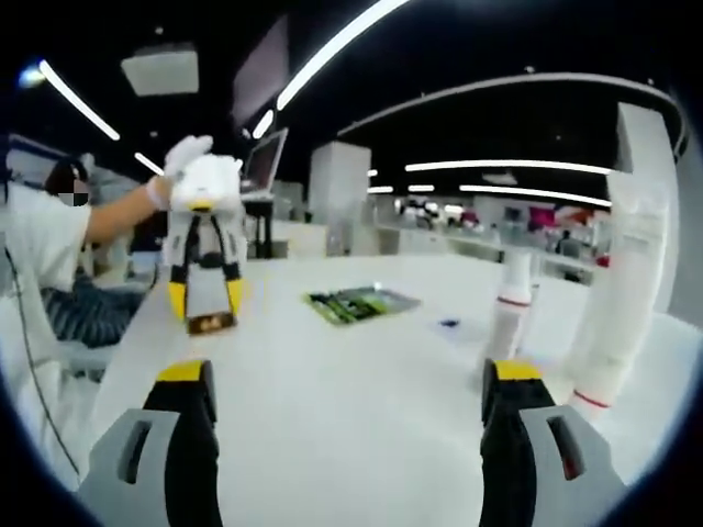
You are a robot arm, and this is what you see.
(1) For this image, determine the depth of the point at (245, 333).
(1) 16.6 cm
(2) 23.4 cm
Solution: 2
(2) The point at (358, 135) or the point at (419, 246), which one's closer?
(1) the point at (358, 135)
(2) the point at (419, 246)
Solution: 2
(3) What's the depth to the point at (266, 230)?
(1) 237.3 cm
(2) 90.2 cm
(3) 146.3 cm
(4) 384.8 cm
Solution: 2
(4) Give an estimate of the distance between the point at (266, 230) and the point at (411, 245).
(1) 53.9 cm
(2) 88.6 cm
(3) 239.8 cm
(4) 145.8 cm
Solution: 3
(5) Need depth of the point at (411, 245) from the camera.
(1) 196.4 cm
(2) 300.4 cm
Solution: 2
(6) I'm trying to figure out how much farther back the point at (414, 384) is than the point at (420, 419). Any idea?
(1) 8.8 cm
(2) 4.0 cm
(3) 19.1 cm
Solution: 2
